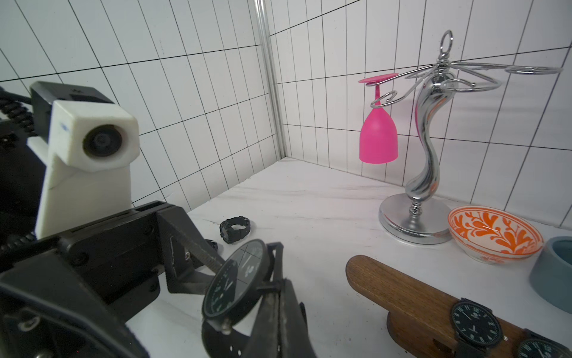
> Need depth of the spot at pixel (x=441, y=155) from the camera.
around 0.511 m
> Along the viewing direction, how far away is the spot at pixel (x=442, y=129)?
around 0.490 m
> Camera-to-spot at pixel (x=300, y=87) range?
around 0.770 m
